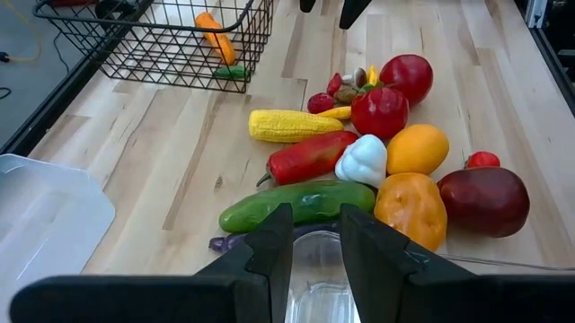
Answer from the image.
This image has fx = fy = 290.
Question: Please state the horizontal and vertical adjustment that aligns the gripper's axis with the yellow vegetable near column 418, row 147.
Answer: right 125mm; down 33mm

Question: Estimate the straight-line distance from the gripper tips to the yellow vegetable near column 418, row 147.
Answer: 238mm

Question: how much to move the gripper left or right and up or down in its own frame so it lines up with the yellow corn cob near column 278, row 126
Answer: left 25mm; down 23mm

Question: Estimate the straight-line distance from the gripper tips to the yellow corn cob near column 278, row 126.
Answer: 258mm

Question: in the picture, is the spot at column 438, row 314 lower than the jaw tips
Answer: yes

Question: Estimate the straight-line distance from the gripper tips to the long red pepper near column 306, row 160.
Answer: 223mm

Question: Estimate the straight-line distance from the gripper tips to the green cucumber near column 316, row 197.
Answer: 187mm

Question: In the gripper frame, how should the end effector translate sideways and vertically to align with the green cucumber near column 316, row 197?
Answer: right 16mm; down 78mm

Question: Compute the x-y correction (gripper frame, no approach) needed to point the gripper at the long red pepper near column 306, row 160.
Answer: right 8mm; down 54mm

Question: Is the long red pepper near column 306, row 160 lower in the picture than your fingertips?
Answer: no

